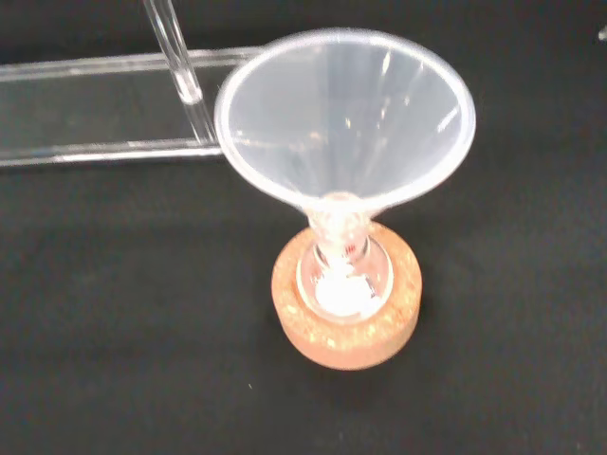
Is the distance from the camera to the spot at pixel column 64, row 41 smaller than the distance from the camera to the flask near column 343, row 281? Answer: nope
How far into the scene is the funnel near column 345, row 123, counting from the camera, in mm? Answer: The funnel near column 345, row 123 sits about 241 mm away.
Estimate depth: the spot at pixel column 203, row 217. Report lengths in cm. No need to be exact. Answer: Maybe 37 cm.
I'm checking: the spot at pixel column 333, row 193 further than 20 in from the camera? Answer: nope
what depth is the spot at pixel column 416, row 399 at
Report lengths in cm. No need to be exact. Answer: Close to 29 cm.
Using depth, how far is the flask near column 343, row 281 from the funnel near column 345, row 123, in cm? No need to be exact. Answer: About 8 cm apart.
